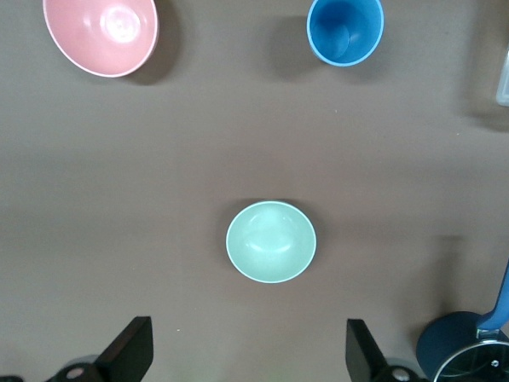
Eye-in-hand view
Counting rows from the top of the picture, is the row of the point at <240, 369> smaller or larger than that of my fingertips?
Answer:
larger
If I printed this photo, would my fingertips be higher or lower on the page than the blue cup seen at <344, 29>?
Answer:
lower
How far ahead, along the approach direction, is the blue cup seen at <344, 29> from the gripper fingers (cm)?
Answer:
32.0 cm
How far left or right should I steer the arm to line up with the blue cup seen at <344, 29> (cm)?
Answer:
11.1 cm right
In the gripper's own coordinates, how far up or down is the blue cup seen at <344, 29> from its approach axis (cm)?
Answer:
26.8 cm up
